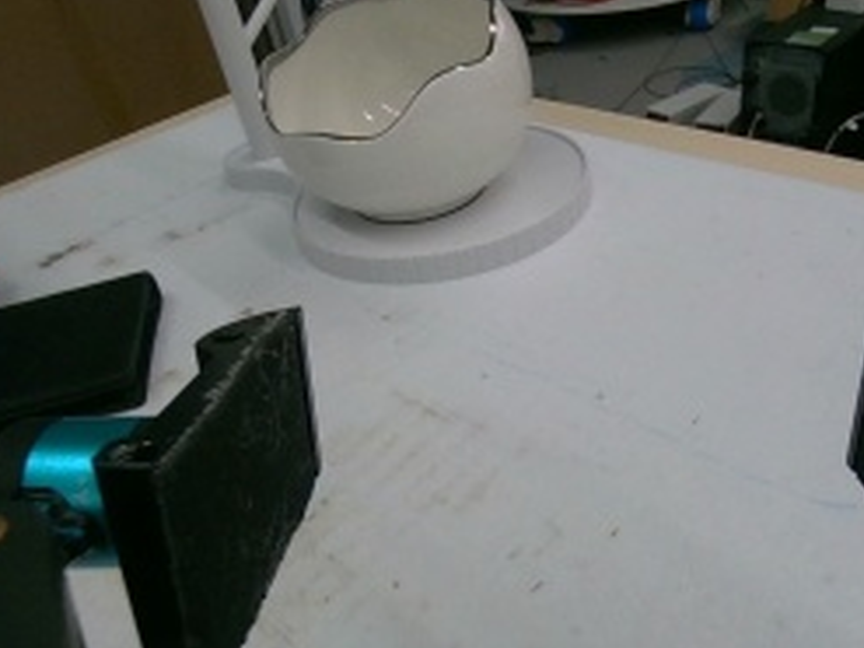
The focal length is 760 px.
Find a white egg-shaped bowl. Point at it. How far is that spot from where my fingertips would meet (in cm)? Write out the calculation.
Where the fingertips would meet: at (584, 439), depth: about 11.2 cm
White egg-shaped bowl: at (379, 145), depth: about 34.0 cm
Ahead = object depth - fingertip depth = 34.0 - 11.2 = 22.8 cm
Right of the fingertips: about -7.3 cm
Down from the fingertips: about -11.8 cm
Straight-line distance = sqrt(ahead^2 + right^2 + down^2) = sqrt(22.8^2 + (-7.3)^2 + (-11.8)^2) = 26.7 cm
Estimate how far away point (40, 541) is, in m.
0.065
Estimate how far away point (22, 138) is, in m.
1.698
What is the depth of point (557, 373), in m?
0.308
